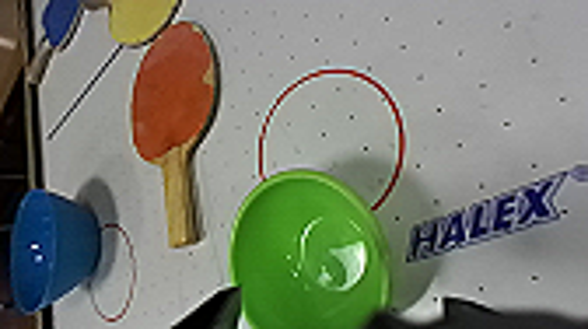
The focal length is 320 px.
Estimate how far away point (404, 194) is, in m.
0.203
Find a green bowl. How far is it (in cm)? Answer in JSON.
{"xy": [309, 257], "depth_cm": 23.1}
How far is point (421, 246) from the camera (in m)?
0.193
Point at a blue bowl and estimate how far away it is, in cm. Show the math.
Location: (57, 232)
Endpoints: (56, 197), (56, 299)
Span in pixels = 299 - 197 = 102 px
Actual span: about 12.3 cm
Depth = focal length * actual span / span in pixels = 320 * 12.3 / 102 = 38.6 cm
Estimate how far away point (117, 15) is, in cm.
46.5
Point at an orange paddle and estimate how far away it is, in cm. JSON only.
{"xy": [176, 82], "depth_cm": 35.7}
